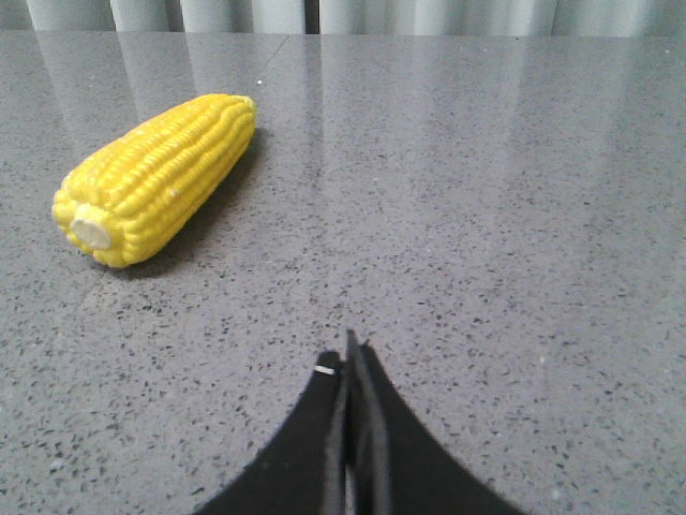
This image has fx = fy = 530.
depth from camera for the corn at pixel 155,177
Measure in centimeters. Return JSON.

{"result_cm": 23.4}

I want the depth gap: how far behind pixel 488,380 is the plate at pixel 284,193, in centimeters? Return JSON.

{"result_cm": null}

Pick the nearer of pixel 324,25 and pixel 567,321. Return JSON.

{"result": "pixel 567,321"}

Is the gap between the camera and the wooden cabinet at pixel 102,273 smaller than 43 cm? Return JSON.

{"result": null}

